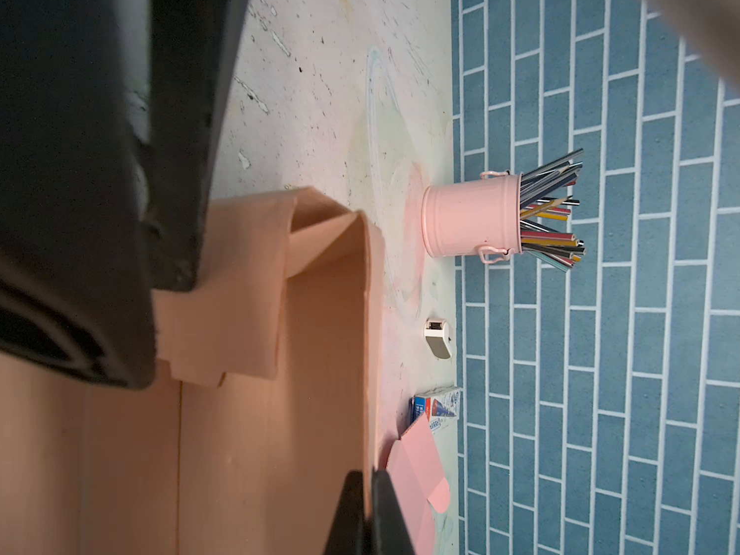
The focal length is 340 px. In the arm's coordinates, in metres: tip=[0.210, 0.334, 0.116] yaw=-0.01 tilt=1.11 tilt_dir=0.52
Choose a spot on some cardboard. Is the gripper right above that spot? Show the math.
Cardboard: pixel (42, 475)
Where the gripper would land: (153, 421)
Gap right in the image ≈ -0.037 m
Gap up in the image ≈ -0.005 m
Image right, in the arm's axes = (cos(yaw), sin(yaw)) = (cos(-0.01), sin(-0.01)) = (1.000, -0.010)
Image up, in the arm's axes = (-sin(yaw), cos(yaw)) = (0.010, 1.000)
Move = gap right · image right + gap up · image up = -0.037 · (1.000, -0.010) + (-0.005) · (0.010, 1.000) = (-0.037, -0.005) m
Target = tip + move = (0.210, 0.334) + (-0.037, -0.005) = (0.173, 0.329) m
Distance to move = √((-0.037)² + (-0.005)²) = 0.037 m
Lined up (within 0.02 m)? 0.037 ≥ 0.02, so no
